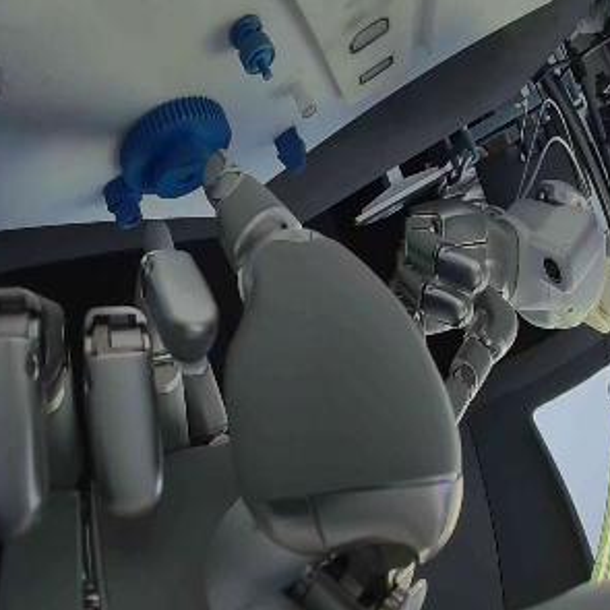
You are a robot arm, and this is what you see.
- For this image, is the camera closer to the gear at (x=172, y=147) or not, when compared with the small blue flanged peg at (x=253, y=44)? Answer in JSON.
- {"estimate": false}
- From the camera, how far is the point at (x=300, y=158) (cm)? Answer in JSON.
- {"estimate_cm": 19.0}
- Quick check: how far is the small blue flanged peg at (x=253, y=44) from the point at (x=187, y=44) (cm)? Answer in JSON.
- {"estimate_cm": 2.5}
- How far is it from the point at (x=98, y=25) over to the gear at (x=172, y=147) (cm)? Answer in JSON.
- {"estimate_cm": 6.2}
